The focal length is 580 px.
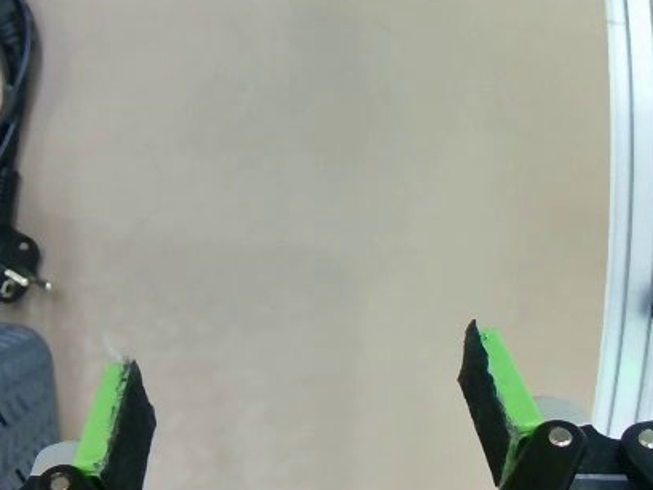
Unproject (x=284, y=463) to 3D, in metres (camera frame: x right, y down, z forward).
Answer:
(-0.022, 0.120, 0.302)

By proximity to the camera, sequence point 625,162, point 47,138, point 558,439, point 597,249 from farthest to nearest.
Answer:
point 625,162
point 597,249
point 47,138
point 558,439

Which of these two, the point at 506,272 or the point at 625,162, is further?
the point at 625,162

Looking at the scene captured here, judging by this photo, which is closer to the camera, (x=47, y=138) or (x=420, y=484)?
(x=47, y=138)

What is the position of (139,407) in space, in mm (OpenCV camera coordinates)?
(-44, 39, 128)

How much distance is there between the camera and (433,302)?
0.985 feet

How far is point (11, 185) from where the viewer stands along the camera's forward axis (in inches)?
10.84

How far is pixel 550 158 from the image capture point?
29.9cm

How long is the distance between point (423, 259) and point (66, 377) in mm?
204

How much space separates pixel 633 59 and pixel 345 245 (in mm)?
340

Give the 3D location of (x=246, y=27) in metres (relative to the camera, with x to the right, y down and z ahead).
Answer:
(-0.041, -0.112, 0.284)

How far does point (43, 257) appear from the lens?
0.286 metres

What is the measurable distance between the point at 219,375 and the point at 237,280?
0.052 metres

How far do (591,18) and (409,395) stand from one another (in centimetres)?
23.8

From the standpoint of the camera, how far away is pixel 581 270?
305mm

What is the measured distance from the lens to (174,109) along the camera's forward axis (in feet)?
0.935

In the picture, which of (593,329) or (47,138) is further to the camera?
(593,329)

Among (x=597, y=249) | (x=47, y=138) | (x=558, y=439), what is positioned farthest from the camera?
(x=597, y=249)

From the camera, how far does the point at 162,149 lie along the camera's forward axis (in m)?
0.286

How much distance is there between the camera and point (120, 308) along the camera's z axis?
291 mm

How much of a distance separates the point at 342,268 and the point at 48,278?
0.157 m

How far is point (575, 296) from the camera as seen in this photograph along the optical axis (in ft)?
1.002

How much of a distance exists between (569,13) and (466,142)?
102 mm
